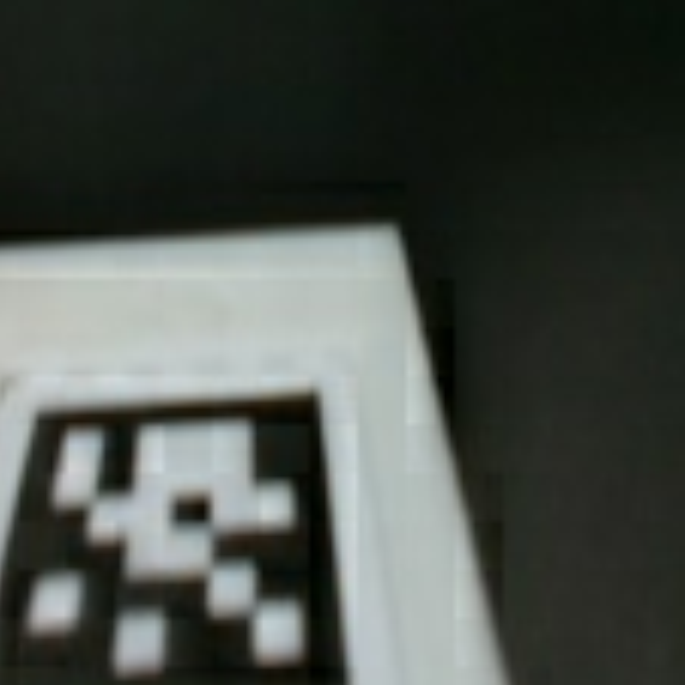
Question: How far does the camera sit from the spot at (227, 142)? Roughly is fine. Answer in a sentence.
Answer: It's about 8cm away.

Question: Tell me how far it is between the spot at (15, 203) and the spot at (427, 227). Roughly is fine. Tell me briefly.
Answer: Straight line: 4cm.

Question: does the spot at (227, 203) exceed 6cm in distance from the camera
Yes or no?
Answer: Yes

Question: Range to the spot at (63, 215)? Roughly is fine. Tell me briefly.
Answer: Roughly 8cm from the viewpoint.

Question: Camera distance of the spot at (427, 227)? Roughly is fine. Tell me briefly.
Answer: About 9cm.

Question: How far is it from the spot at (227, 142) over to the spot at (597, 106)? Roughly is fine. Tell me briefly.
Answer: About 3cm.

